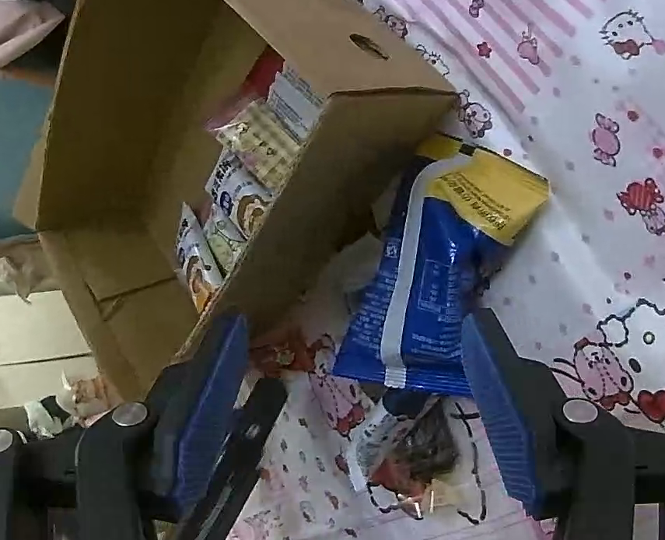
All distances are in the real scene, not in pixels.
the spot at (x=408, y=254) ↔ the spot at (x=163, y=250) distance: 0.277m
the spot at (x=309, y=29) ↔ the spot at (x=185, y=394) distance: 0.132m
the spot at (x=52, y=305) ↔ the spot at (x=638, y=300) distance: 3.014m
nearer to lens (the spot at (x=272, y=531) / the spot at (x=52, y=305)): the spot at (x=272, y=531)
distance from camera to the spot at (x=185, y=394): 0.090m
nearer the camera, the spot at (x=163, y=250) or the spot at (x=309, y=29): the spot at (x=309, y=29)
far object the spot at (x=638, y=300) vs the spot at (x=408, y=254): the spot at (x=408, y=254)
